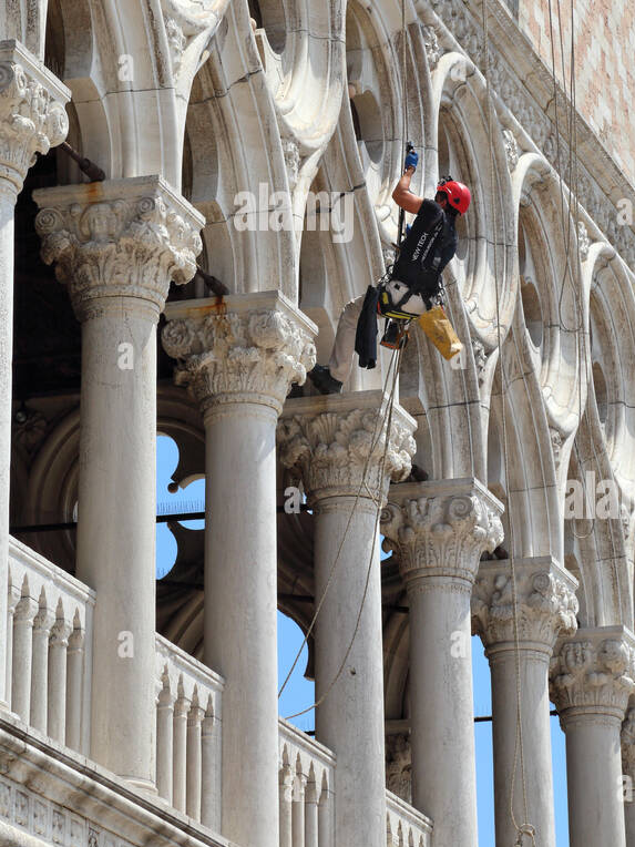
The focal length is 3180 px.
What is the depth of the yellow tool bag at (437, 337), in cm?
1646.9
